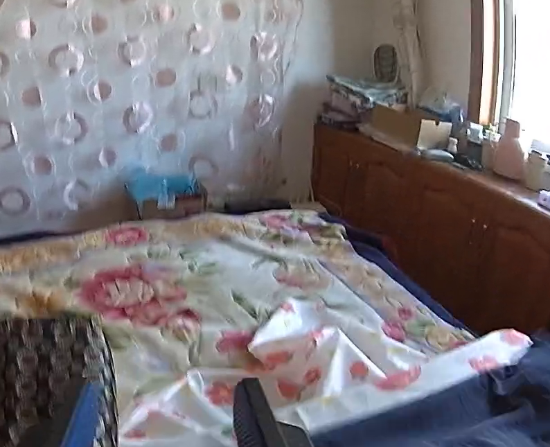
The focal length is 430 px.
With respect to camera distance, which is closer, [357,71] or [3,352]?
[3,352]

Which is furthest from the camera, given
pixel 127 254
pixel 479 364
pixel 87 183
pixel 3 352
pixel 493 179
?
pixel 87 183

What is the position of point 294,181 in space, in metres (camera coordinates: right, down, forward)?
(0.106, -0.225, 2.292)

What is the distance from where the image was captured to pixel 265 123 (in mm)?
2068

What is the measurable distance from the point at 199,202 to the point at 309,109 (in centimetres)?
81.9

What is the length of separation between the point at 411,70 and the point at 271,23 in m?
0.71

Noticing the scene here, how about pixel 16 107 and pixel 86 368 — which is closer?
pixel 86 368

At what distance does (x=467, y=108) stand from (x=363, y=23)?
2.505 ft

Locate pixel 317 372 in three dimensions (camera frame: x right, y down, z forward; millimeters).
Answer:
(78, 241, 680)

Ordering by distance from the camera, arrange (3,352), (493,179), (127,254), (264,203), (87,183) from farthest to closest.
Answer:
(264,203) → (87,183) → (493,179) → (127,254) → (3,352)

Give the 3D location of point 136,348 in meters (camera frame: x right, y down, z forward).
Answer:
(-0.263, 0.240, 0.763)

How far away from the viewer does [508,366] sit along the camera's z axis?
40.7 cm

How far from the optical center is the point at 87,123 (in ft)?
5.56

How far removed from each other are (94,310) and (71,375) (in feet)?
2.28

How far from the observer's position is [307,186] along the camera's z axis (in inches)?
92.43

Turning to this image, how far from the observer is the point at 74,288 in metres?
0.93

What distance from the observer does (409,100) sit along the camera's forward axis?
199.9cm

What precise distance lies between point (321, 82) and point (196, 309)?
1621 millimetres

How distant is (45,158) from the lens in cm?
164.1

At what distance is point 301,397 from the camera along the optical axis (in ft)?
2.21

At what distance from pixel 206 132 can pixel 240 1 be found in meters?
0.66

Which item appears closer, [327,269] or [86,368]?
[86,368]

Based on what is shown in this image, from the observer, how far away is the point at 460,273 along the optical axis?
5.041 feet
